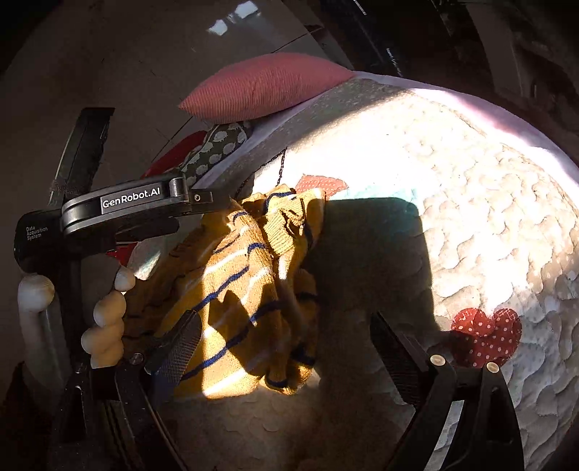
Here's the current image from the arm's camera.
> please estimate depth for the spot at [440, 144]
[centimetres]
14.7
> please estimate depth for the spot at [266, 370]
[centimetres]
10.8
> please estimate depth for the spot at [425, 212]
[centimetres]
13.2
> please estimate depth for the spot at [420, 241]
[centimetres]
12.6
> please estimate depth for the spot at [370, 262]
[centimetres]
14.3
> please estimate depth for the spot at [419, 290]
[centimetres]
11.2
